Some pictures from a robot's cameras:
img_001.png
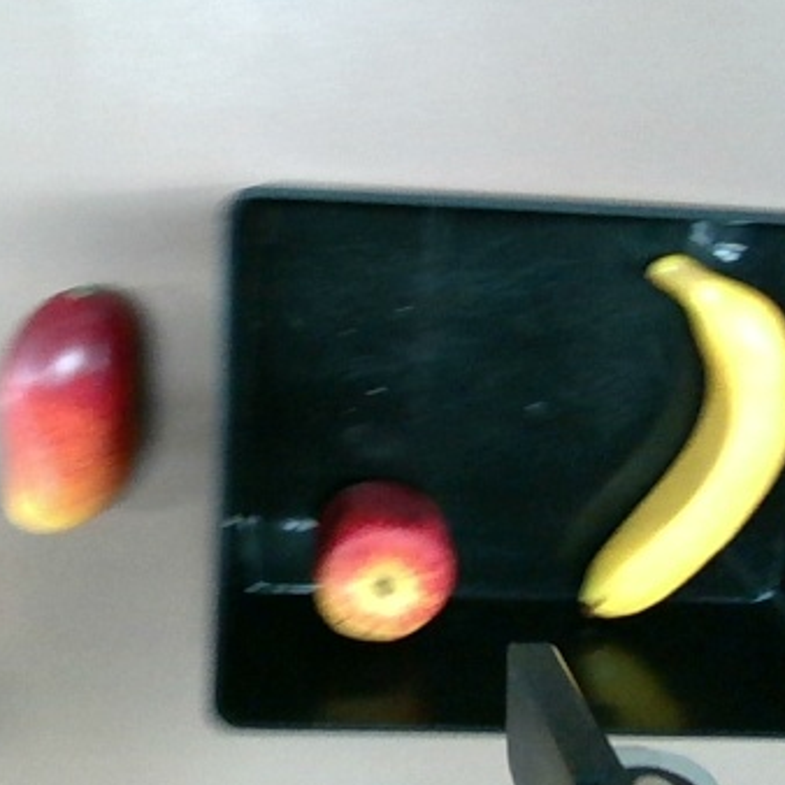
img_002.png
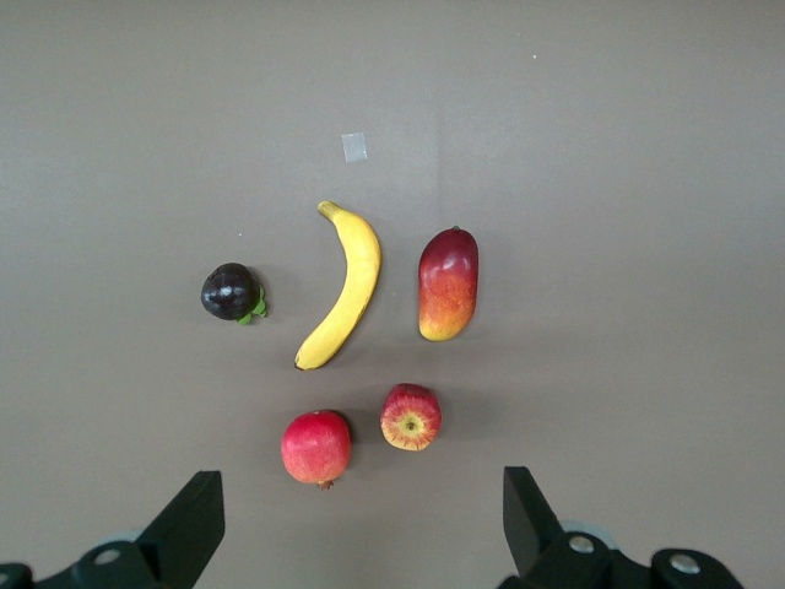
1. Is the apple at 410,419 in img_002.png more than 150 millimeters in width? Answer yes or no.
no
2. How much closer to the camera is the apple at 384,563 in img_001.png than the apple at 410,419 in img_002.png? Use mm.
79 millimeters
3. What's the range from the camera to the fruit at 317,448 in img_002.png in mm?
roughly 506 millimeters
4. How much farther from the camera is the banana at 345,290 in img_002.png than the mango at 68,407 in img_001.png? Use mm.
115 millimeters
